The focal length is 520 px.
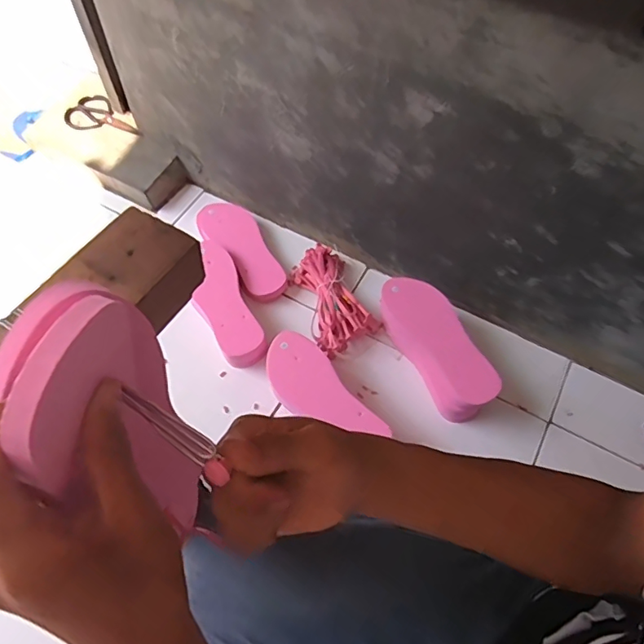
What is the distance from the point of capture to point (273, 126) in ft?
2.76

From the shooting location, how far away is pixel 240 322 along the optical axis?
86.4 cm

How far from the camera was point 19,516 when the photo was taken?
0.649 feet

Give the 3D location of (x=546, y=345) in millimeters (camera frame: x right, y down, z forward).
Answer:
(386, 39, 883)

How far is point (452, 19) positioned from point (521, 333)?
0.53 meters

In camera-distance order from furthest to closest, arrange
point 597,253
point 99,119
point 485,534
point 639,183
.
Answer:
point 99,119
point 597,253
point 639,183
point 485,534

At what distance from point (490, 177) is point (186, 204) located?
0.65 meters

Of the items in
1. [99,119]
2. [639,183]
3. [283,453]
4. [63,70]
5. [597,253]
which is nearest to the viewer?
[283,453]

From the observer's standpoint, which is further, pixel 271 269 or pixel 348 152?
pixel 271 269

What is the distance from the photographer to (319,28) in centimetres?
66.3

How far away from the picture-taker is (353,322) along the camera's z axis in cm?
85.6

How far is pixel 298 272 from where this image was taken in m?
0.95

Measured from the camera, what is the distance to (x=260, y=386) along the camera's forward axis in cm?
86.2

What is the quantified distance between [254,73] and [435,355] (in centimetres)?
51.3

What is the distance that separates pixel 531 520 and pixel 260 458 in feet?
0.75

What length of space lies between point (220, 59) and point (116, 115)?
1.298 ft

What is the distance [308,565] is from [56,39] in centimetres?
160.6

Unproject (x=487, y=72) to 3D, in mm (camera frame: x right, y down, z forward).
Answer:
(192, -289, 582)

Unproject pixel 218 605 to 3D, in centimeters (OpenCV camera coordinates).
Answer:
(-8.3, 22.7, 42.8)

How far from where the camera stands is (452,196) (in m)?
0.76

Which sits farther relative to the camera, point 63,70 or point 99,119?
point 63,70

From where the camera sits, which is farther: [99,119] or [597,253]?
[99,119]

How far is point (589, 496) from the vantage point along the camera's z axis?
384mm
